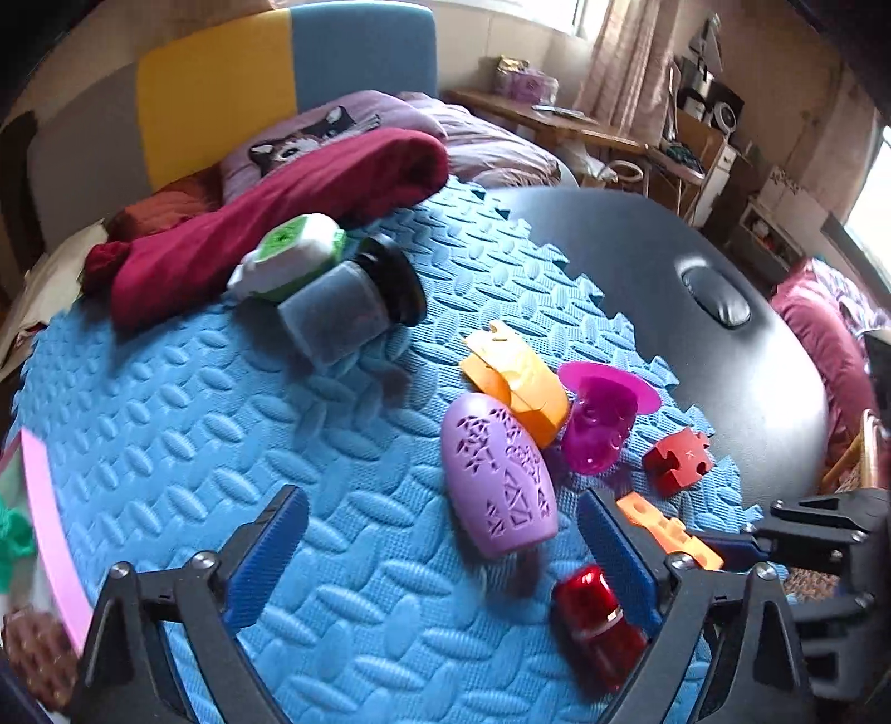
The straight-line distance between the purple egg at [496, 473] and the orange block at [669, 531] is 8.2 centimeters.
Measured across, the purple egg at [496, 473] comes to 4.1 centimeters.
